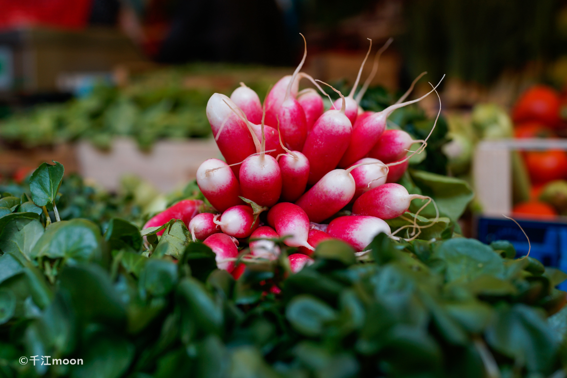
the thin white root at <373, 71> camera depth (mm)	360
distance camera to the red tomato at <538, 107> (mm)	708
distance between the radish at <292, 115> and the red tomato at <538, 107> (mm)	512
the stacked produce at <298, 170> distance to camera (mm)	304
